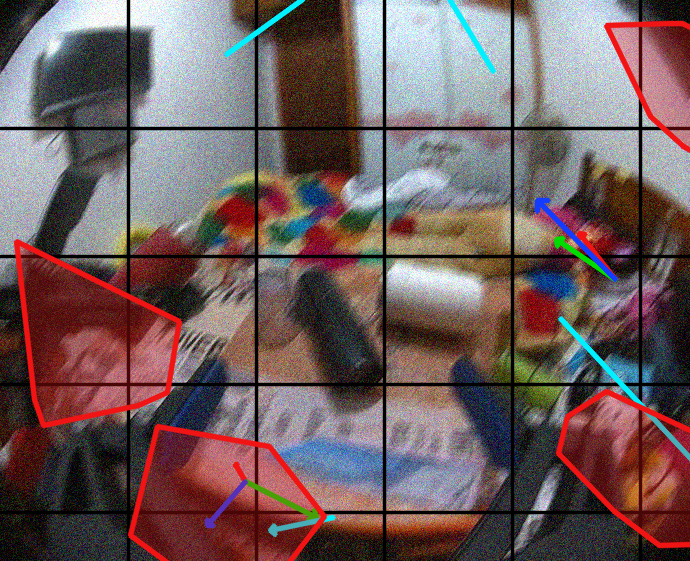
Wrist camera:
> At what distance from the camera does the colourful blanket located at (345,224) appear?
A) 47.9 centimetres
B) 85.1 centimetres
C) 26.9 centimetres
B)
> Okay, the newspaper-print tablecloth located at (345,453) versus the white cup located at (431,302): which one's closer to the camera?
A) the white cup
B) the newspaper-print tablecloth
B)
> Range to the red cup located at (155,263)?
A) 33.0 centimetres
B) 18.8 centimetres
B)
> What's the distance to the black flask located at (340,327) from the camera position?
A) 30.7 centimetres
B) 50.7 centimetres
A)
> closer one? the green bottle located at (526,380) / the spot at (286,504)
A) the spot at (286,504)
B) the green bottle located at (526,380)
A)
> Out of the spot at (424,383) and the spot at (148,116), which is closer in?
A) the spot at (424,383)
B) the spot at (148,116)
A)
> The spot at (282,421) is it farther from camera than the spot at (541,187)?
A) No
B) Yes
A)
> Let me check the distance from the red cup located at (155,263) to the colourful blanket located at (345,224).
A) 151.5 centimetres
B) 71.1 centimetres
B)
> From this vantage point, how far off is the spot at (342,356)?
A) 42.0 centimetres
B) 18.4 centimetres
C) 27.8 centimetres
C)
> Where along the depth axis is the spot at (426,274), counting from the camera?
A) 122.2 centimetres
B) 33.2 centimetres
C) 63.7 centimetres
B)
